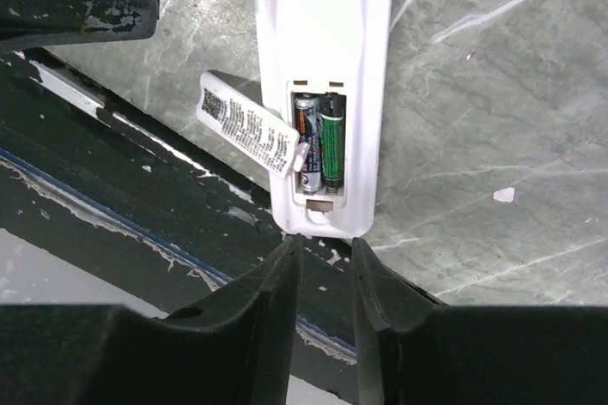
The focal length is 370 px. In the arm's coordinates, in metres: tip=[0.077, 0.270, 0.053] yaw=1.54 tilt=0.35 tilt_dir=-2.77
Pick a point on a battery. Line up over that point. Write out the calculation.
Battery: at (307, 102)
Where the gripper would land: (335, 211)
Gap right in the picture ≈ -0.011 m
Gap up in the picture ≈ 0.050 m
Picture right, in the arm's axes = (cos(yaw), sin(yaw)) = (cos(1.54), sin(1.54)) = (0.031, 1.000)
Picture up, in the arm's axes = (-sin(yaw), cos(yaw)) = (-1.000, 0.031)
Move = gap right × picture right + gap up × picture up = -0.011 × (0.031, 1.000) + 0.050 × (-1.000, 0.031) = (-0.050, -0.009) m
Target = tip + move = (0.077, 0.270) + (-0.050, -0.009) = (0.027, 0.261) m
Length of the move = √((-0.050)² + (-0.009)²) = 0.051 m
Lined up already (within 0.02 m)? 0.051 ≥ 0.02, so no
